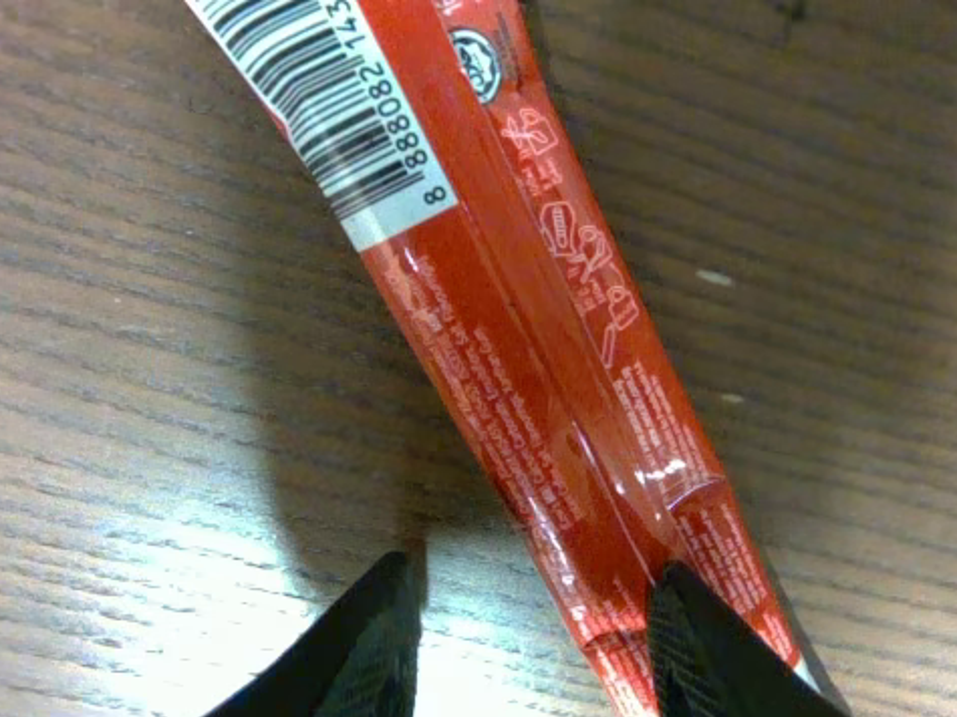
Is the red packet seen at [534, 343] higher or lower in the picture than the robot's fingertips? higher
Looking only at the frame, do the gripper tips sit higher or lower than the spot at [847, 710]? higher
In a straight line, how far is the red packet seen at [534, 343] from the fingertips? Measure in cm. 3.9 cm
